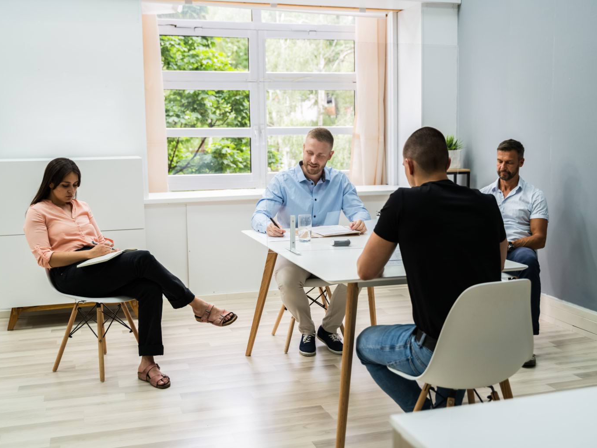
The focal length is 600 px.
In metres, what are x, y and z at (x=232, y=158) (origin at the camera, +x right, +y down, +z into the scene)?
(-0.57, -0.56, 5.18)

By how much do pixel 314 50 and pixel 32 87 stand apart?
2321mm

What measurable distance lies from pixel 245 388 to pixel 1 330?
6.80ft

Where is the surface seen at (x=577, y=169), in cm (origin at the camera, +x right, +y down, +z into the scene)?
(177, -34, 378)

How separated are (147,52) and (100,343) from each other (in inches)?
97.7

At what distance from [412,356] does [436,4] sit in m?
3.80

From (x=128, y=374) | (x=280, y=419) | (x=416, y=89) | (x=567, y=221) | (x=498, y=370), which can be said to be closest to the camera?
(x=498, y=370)

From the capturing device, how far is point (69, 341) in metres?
3.88

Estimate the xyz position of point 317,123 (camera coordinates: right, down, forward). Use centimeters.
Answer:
(17, -90, 536)

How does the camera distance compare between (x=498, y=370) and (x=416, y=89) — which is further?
(x=416, y=89)

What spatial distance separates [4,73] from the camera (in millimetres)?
4216

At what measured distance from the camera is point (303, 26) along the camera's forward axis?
17.1ft

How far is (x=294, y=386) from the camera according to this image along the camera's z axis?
306cm

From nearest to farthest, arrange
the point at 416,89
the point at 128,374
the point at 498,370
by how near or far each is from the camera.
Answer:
the point at 498,370 < the point at 128,374 < the point at 416,89

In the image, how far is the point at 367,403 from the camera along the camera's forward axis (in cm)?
283

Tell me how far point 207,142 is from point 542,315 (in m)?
2.95

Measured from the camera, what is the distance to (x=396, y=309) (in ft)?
14.8

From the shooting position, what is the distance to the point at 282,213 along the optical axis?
377cm

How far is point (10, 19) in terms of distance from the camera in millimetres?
4195

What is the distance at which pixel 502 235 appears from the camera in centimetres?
215

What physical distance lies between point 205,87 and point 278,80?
0.62 m

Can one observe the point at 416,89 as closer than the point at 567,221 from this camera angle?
No

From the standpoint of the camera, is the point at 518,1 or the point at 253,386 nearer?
the point at 253,386
